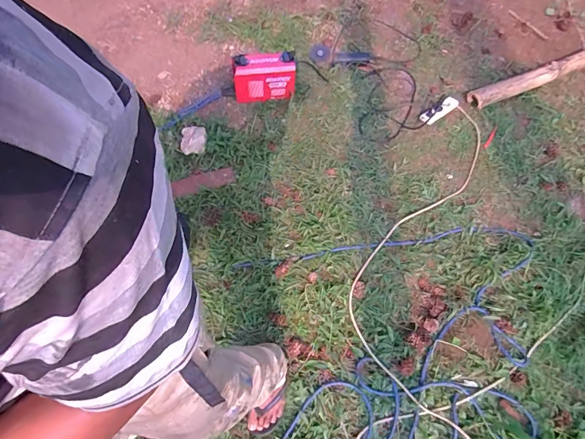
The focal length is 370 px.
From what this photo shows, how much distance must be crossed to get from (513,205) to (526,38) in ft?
3.581

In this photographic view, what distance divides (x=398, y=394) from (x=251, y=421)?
18.45 inches

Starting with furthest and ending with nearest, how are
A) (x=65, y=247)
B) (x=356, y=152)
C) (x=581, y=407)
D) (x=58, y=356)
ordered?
(x=356, y=152), (x=581, y=407), (x=58, y=356), (x=65, y=247)

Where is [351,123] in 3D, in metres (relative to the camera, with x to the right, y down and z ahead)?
(0.266, -0.422, 1.660)

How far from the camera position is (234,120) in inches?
65.08

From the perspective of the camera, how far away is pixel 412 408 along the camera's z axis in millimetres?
1104

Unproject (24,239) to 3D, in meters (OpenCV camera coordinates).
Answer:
(-0.080, 0.006, 0.110)

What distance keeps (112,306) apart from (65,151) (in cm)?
8.1

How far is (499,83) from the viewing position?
69.23 inches

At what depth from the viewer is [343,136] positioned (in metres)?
1.622

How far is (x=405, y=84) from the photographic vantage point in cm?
180.1

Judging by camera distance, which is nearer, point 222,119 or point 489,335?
point 489,335

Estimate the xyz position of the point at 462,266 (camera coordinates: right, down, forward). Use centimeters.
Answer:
(63.1, 17.8, 133.6)

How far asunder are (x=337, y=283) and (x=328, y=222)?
0.780 ft

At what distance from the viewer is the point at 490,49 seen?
6.589 ft

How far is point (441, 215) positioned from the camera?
1.437m

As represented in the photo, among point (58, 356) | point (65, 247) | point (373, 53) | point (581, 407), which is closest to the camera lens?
point (65, 247)

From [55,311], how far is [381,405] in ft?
3.876

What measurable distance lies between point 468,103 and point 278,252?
1.170 meters

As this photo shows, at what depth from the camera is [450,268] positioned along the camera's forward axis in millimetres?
1340

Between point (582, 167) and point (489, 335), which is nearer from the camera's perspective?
point (489, 335)

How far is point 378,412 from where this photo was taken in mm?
1110

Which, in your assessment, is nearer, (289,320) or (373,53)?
(289,320)
